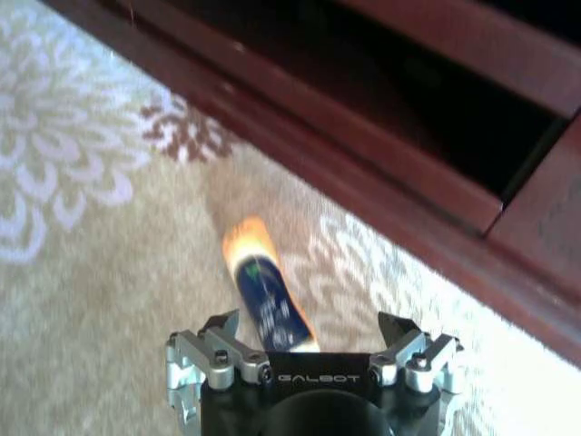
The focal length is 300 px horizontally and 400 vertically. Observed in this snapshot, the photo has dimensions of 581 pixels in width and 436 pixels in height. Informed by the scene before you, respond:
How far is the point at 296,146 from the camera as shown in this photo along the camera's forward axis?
0.522 metres

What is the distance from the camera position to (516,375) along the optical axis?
0.411 meters

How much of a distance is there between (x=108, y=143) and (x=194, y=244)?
0.738 feet

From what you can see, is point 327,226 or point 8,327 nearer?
point 8,327

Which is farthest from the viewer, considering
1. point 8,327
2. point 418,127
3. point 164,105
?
point 164,105

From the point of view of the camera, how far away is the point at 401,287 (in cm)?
45.5

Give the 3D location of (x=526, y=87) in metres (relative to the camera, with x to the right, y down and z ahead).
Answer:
(0.272, -0.117, 0.343)

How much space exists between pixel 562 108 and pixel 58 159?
2.267ft

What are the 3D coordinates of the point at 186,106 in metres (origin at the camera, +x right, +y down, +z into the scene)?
(-0.216, -0.171, 0.589)

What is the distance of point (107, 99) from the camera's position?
0.557 metres

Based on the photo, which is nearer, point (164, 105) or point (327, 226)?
point (327, 226)

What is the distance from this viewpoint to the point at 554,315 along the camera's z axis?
0.425 meters

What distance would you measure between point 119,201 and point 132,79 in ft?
0.862

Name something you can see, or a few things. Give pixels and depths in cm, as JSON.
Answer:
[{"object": "small yellow bottle", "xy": [260, 287], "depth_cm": 34.7}]

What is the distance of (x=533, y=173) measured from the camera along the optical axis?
380 mm

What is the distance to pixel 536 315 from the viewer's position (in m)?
0.435

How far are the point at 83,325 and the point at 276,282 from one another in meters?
0.227

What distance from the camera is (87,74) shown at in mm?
585
